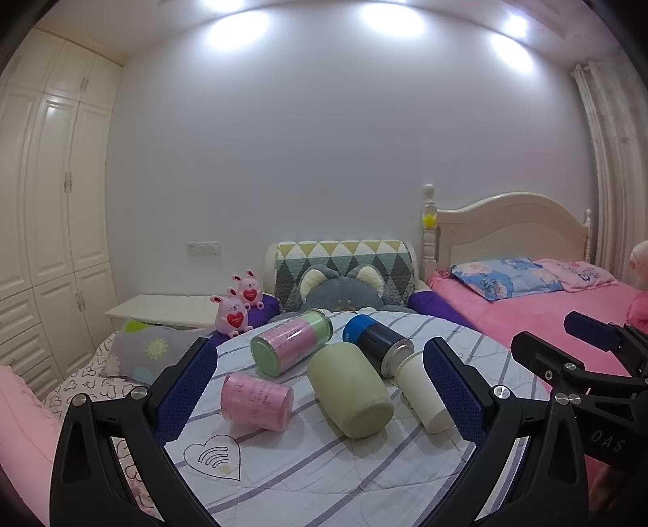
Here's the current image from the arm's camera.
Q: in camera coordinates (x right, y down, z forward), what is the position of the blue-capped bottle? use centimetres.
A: (8.4, 11.2, 33.7)
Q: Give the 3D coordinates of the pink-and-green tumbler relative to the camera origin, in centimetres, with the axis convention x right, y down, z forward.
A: (-4.0, 11.8, 35.0)
